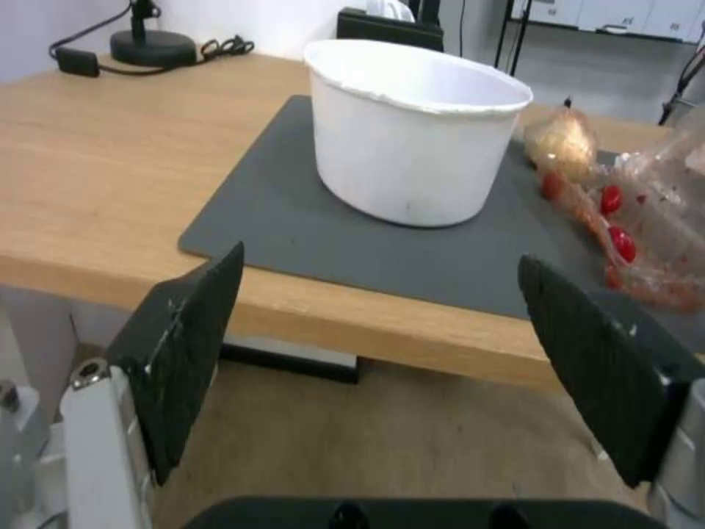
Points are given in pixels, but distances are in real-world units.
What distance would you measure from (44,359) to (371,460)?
37.34 inches

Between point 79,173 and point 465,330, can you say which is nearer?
point 465,330

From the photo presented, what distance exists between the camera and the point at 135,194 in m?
0.334

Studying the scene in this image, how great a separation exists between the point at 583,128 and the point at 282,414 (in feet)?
3.125

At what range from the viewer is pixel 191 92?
0.548 m

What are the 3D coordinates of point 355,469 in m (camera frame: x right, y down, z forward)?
(0.018, 0.429, 1.011)

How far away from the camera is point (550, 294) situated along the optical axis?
4.18 inches

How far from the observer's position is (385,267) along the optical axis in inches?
11.63

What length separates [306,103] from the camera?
1.859ft

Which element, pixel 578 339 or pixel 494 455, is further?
pixel 494 455

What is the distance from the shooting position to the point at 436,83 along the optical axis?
44.3 centimetres

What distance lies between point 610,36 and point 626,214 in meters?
2.940

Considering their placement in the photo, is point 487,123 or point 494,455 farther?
point 494,455

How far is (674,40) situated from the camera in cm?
244.2

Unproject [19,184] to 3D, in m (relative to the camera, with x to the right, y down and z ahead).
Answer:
(-0.298, -0.056, 0.322)

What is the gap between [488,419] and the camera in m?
1.164

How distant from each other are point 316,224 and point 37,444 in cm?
26.3

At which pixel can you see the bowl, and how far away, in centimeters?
(411, 154), 29.3 centimeters
